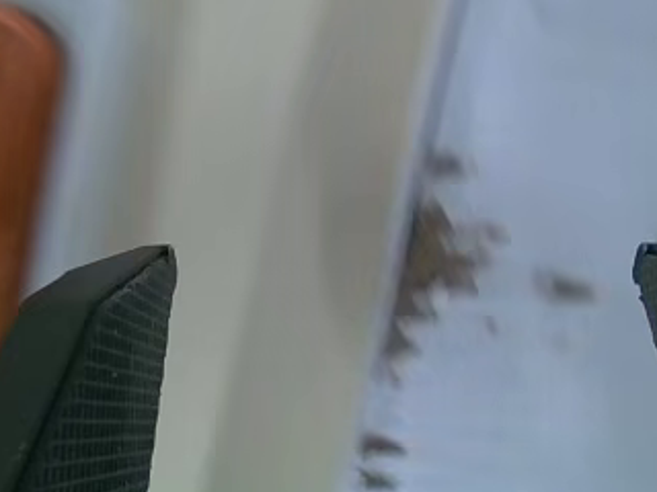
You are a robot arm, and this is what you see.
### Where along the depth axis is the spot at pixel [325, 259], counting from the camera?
159 millimetres

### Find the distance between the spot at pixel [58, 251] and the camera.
154 millimetres

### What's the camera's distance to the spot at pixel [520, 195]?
162 millimetres

